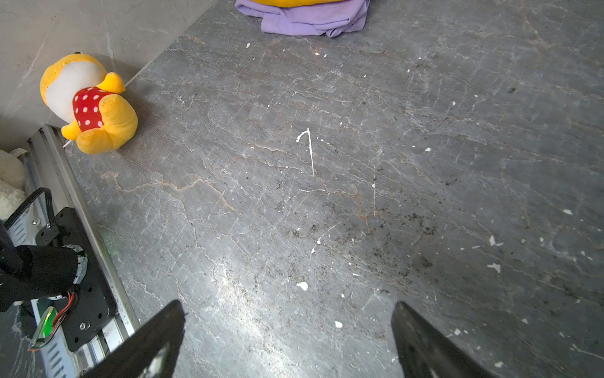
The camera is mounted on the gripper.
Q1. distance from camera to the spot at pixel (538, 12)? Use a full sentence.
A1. The distance from the camera to the spot at pixel (538, 12) is 27.8 cm.

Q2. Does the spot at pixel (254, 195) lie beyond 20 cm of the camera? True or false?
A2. true

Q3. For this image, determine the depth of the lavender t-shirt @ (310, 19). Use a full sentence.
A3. In camera coordinates, the lavender t-shirt @ (310, 19) has a depth of 32.7 cm.

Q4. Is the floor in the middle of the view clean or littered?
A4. Littered with small bits

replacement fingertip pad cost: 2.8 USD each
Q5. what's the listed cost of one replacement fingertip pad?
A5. 2.8 USD

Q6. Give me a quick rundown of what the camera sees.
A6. A dark grey, marble-look floor with light veins, scattered white flecks and a patch of dark crumbs. A yellow plush toy is near the wall at upper left, and purple and yellow cloth is at the top edge. Metal rail hardware with a black mount and wires is on the left, and two dark gripper fingertips show at the bottom.

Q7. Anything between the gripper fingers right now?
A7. No, nothing held

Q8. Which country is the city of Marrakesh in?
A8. Marrakesh is in Morocco.

